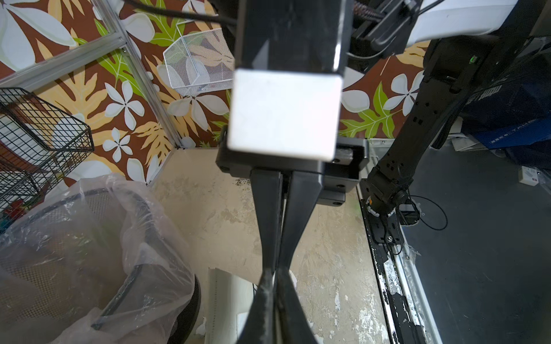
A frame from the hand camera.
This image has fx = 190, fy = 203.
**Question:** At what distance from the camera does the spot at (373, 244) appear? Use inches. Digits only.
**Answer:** 19.3

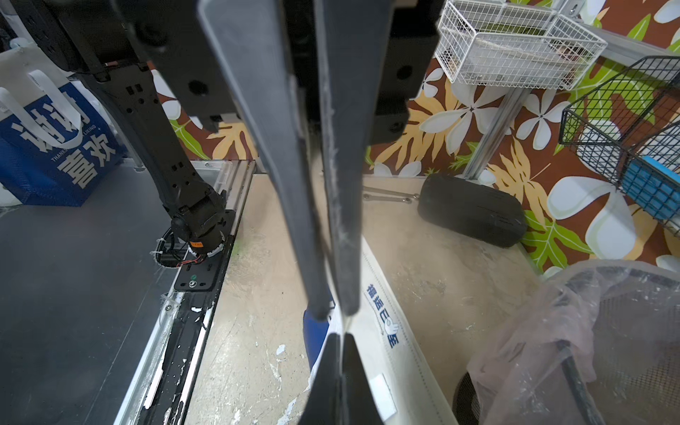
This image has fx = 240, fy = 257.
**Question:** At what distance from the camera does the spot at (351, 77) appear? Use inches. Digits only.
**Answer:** 2.4

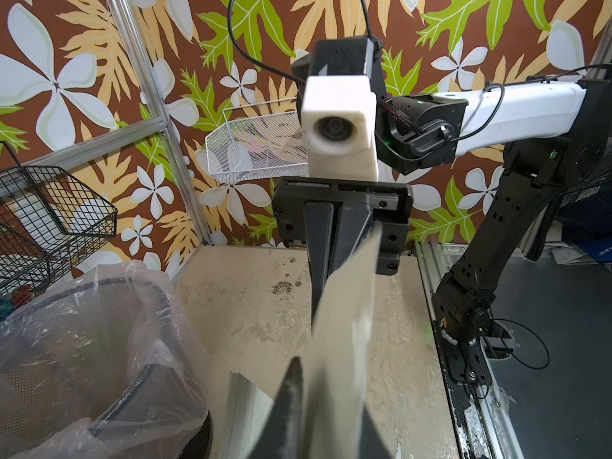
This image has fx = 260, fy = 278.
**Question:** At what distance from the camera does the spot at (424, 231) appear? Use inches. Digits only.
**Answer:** 30.3

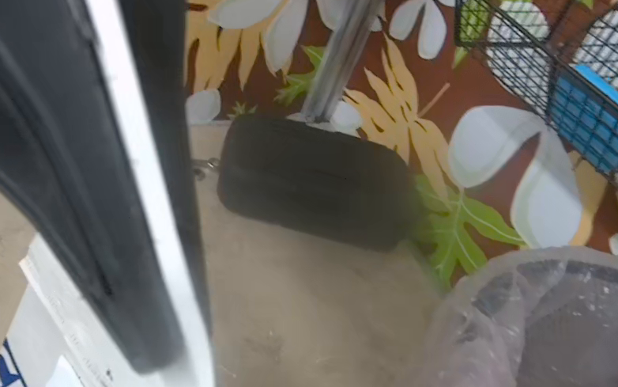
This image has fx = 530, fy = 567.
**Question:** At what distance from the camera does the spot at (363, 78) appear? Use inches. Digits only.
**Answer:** 34.6

